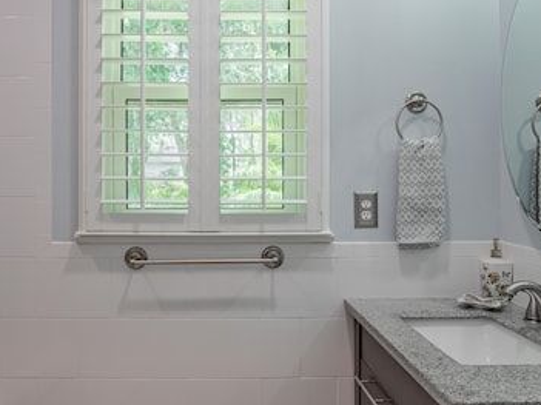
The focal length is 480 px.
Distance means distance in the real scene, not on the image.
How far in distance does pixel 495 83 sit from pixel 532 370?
951mm

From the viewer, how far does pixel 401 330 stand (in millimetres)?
1283

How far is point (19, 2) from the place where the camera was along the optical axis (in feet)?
4.68

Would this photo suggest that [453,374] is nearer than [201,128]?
Yes

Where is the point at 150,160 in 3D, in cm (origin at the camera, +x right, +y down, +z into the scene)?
(-38, -13, 146)

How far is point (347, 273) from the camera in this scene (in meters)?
1.58

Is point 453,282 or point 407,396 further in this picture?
point 453,282

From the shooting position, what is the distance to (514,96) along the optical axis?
1.50 metres

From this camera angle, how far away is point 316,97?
1.52 meters

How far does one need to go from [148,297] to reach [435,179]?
0.98 m

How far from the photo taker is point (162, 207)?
1483 mm

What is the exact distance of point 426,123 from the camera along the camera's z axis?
1609 millimetres

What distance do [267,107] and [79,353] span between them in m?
0.98

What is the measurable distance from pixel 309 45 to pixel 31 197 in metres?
1.00

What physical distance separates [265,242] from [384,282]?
0.40 m

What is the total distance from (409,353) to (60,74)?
1269 millimetres

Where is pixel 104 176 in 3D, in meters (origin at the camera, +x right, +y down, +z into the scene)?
(-0.52, -0.08, 1.45)

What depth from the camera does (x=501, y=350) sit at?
4.43ft

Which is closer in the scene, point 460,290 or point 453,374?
point 453,374

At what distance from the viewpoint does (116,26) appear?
1.47 meters

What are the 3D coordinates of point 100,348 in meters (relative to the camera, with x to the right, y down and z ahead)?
(-0.54, 0.46, 1.50)
